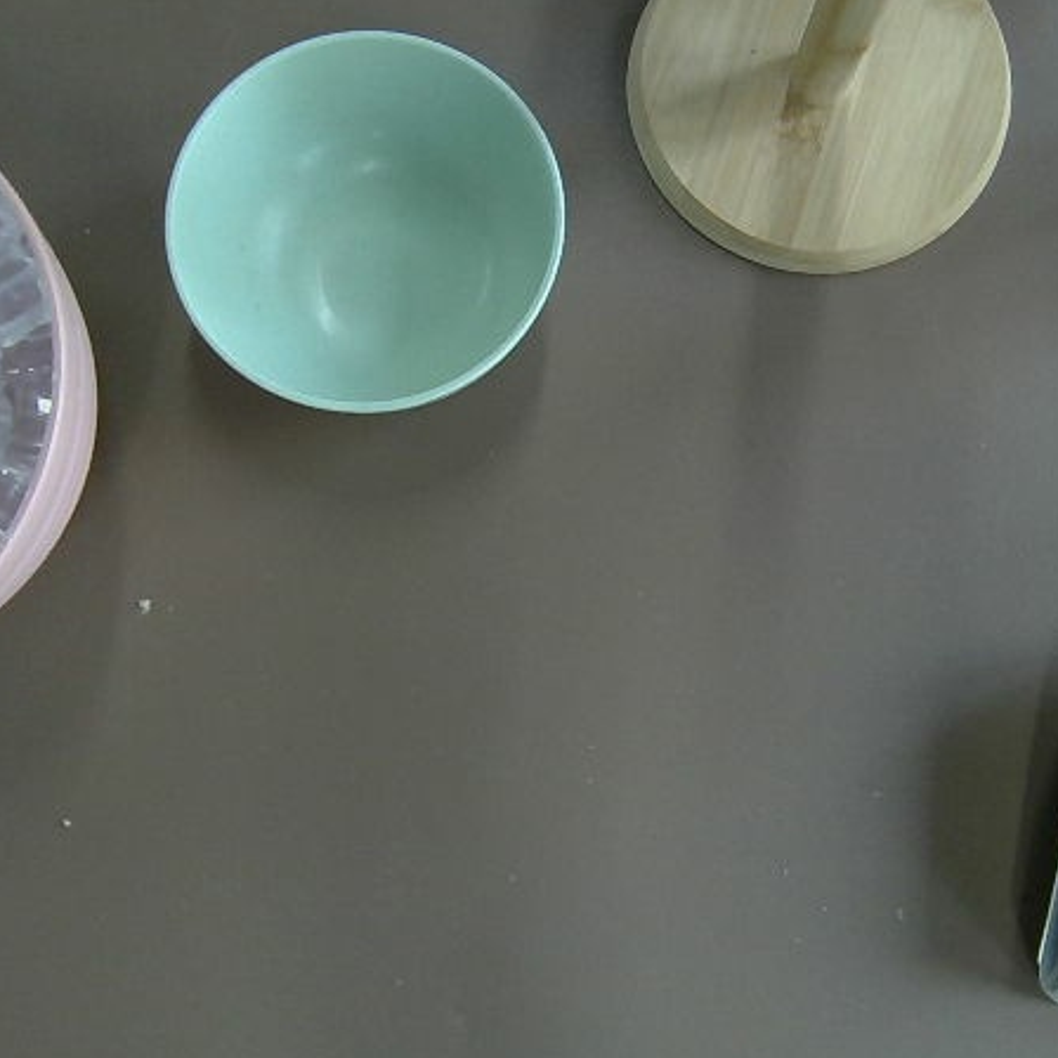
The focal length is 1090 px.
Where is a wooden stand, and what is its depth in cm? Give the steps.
Pixel: (820, 76)
Endpoints: (629, 103), (1009, 103)
Size in pixels = 1009 - 629 = 380 px
True size ≈ 14.8 cm
Depth = focal length × true size / size in pixels = 1090 × 14.8 / 380 = 42.5 cm
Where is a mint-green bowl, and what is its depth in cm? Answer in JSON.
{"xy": [369, 199], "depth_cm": 41.3}
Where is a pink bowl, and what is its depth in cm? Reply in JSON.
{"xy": [57, 478], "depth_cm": 33.0}
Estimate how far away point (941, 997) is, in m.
0.392
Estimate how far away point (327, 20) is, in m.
0.439
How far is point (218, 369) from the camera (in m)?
0.420
